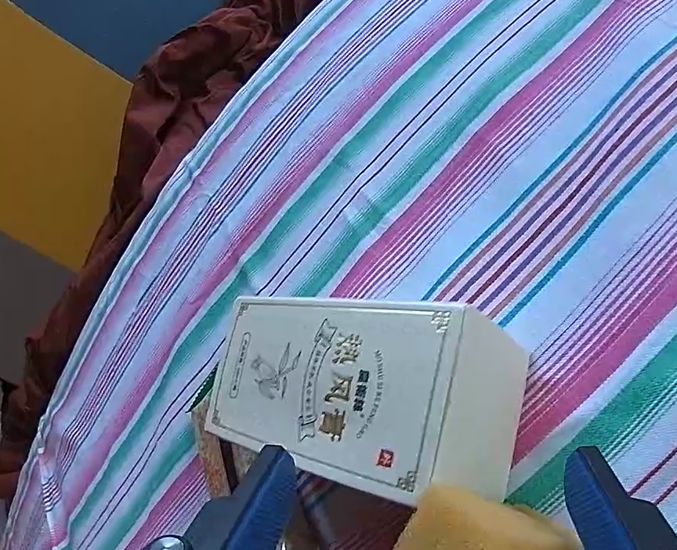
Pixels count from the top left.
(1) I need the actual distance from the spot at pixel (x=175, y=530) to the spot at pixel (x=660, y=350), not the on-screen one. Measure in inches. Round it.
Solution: 10 inches
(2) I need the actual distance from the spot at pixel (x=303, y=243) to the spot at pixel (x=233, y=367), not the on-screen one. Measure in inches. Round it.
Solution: 4 inches
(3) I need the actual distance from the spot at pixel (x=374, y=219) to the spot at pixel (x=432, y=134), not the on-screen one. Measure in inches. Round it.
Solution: 2 inches
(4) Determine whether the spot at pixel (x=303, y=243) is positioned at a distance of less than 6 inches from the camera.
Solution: no
